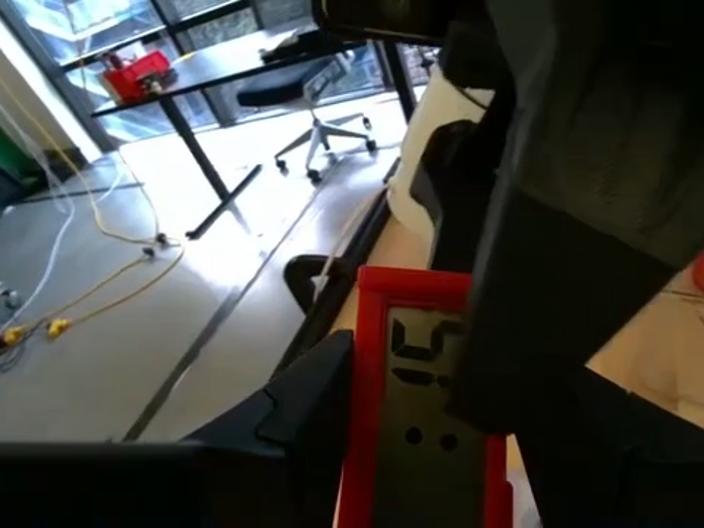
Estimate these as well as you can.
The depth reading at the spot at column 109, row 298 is 2.54 meters.
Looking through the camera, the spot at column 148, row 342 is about 2.11 meters away.
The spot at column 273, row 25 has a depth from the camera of 2.69 meters.
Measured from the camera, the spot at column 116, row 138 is 4.37 meters away.
